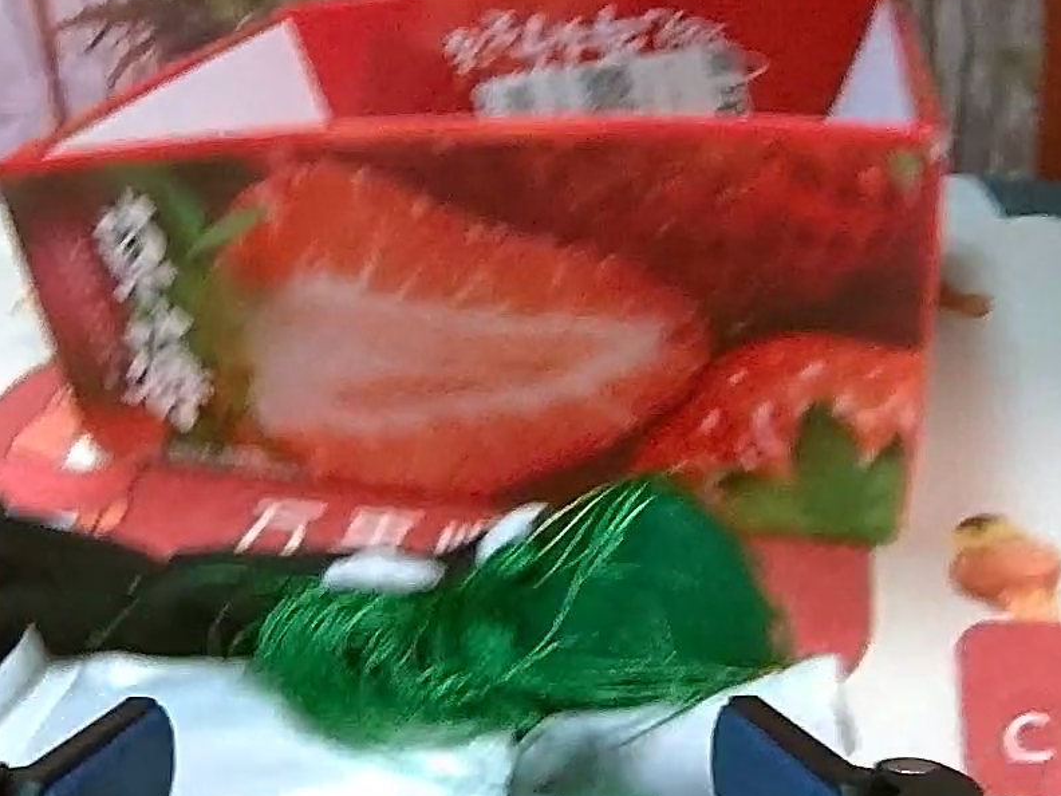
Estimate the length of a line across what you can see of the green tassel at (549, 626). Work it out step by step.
Actual size ≈ 10.9 cm
Edges: (295, 709), (749, 562)
Size in pixels = sqrt((749 - 295)^2 + (709 - 562)^2) = 477 px
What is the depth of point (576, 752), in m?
0.207
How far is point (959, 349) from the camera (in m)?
0.362
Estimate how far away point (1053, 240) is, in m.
0.427
